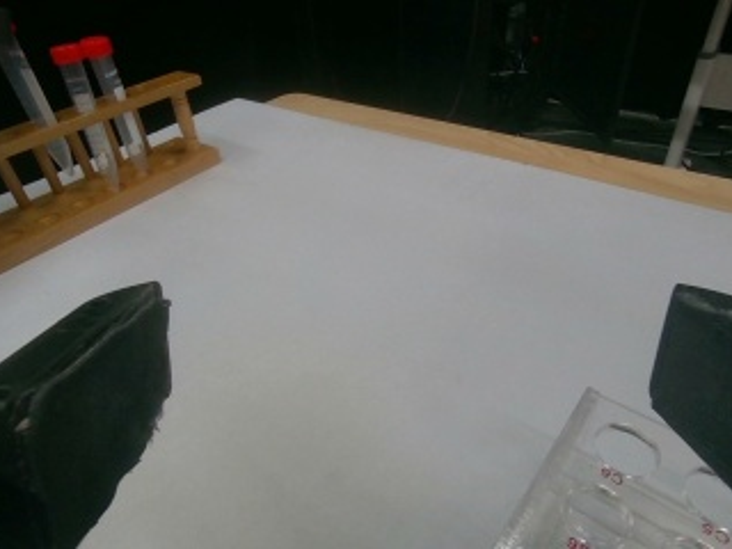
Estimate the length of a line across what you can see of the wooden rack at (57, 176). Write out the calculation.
Physical size ≈ 8.6 cm
Edges: (40, 126), (77, 235)
Size in the image = sqrt((77 - 40)^2 + (235 - 126)^2) = 115 px
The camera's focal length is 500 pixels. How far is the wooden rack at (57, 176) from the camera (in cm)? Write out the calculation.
Distance = focal length * physical size / size in the image = 500 * 8.6 / 115 = 37.4 cm
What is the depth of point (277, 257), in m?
0.36
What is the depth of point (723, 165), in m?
1.61
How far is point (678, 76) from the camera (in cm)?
178.4
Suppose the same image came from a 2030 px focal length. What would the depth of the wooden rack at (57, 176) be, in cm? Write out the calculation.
Distance = focal length * physical size / size in the image = 2030 * 8.6 / 115 = 151.8 cm
